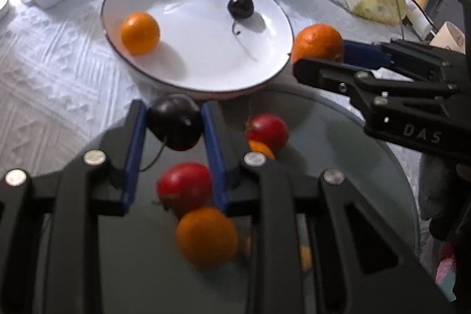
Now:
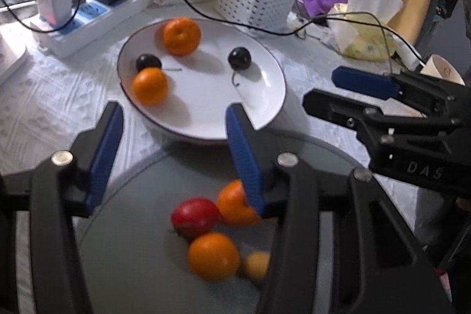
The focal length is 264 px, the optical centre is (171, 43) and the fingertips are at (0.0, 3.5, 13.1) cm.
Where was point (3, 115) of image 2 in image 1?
out of view
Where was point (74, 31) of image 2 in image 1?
out of view
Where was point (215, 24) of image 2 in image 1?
out of view
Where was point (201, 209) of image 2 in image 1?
[192, 177]
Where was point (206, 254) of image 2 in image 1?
[196, 235]
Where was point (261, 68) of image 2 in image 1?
[265, 18]
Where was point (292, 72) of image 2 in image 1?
[298, 25]
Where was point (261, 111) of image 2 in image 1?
[265, 64]
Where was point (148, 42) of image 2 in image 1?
out of view
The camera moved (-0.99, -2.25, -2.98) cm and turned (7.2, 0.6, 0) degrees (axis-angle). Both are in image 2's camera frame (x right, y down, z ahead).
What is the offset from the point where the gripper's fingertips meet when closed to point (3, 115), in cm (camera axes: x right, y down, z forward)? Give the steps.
Match in image 1: out of view, so can't triangulate
Depth ≈ 21.3 cm
Right of the camera ≈ -16.5 cm
Down from the camera ≈ 7.0 cm
From the fingertips = (right, down, depth) - fingertips = (-16.5, 7.0, 21.3) - (0.0, 3.5, 13.1) = (-16.5, 3.5, 8.2) cm
Between the fingers? no
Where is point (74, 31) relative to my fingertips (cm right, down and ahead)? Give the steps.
Match in image 1: out of view, so can't triangulate
Depth ≈ 29.4 cm
Right of the camera ≈ -11.3 cm
Down from the camera ≈ -1.4 cm
From the fingertips = (right, down, depth) - fingertips = (-11.3, -1.4, 29.4) - (0.0, 3.5, 13.1) = (-11.3, -4.9, 16.3) cm
Between the fingers? no
